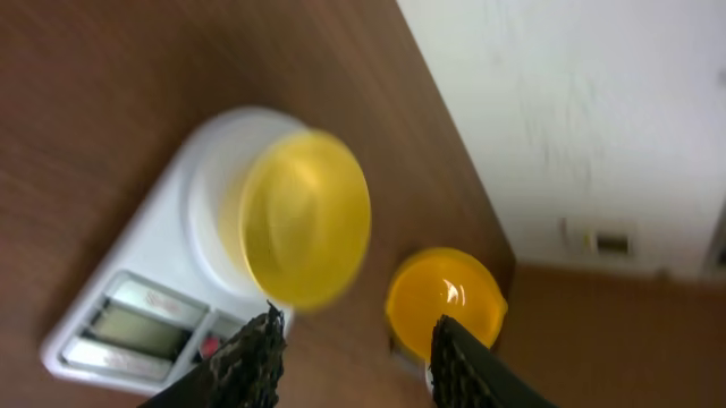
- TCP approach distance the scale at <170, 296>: 117 millimeters
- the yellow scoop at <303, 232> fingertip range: 215 millimeters
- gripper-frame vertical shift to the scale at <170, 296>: 87 millimeters down
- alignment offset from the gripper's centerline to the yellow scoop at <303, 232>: 49 millimeters left, 82 millimeters down
